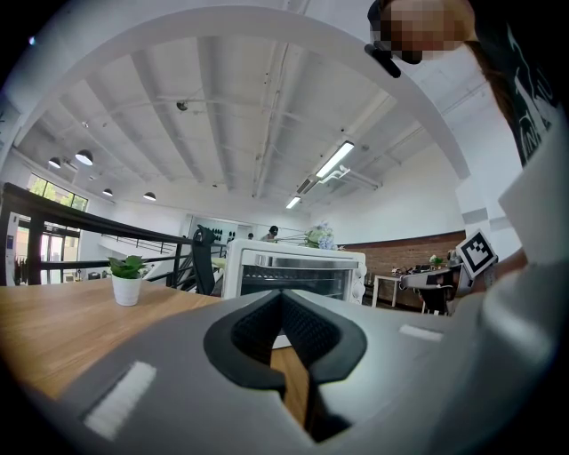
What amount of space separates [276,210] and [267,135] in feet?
12.376

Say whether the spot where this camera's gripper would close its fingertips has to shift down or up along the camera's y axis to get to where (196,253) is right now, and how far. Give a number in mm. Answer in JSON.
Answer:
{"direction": "down", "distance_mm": 184}

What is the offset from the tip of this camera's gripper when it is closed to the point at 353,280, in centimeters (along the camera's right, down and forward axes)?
(22.2, 12.3, 26.2)

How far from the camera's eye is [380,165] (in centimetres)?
271.4

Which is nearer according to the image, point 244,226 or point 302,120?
point 302,120

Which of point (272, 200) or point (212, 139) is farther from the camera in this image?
point (272, 200)

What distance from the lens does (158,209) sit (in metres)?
4.761

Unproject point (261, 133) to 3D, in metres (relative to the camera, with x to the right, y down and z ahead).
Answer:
(-0.434, -2.160, 2.823)

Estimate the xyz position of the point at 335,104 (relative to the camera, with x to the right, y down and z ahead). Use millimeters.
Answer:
(980, -2124, 1795)

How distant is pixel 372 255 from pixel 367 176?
2142 mm

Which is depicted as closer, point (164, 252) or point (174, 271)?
point (174, 271)

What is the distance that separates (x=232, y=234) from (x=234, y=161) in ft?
10.788

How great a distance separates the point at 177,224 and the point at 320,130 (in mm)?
6164

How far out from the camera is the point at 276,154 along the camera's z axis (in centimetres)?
341.2

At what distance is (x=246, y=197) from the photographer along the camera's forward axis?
5944 millimetres

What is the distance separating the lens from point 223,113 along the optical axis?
2.275 meters

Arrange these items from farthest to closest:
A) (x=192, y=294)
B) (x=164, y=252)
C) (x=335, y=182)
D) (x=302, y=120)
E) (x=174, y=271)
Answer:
(x=164, y=252), (x=335, y=182), (x=302, y=120), (x=174, y=271), (x=192, y=294)

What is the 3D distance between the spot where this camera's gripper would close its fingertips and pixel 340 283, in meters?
0.358

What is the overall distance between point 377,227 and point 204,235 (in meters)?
3.601

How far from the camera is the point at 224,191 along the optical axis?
18.748ft

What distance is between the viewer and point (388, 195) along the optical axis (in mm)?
2658

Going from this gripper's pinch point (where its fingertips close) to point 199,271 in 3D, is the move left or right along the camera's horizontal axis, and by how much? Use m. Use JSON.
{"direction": "left", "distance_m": 0.636}

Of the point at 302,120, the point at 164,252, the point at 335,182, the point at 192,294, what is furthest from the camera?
the point at 164,252

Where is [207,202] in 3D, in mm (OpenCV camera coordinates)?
(-3193, -976, 5452)

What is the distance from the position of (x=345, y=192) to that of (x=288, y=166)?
2.091 metres

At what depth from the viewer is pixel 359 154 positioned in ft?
8.591

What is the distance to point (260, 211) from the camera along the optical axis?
599.0 cm
